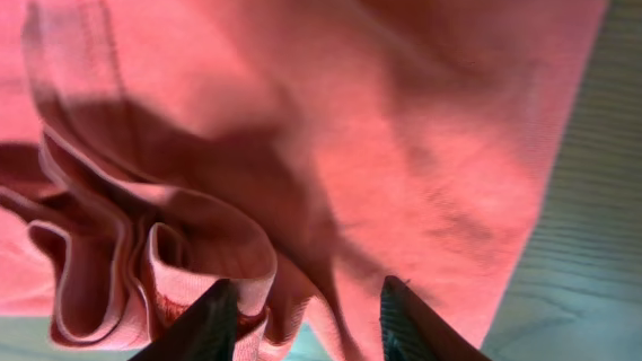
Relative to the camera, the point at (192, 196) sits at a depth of 14.0 cm.
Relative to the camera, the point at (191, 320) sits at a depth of 7.0 cm.
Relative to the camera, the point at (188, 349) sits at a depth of 6.1 cm.
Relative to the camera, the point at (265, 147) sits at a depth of 14.6 cm.
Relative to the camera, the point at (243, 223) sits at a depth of 14.6 cm.
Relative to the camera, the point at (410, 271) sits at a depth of 17.0 cm.
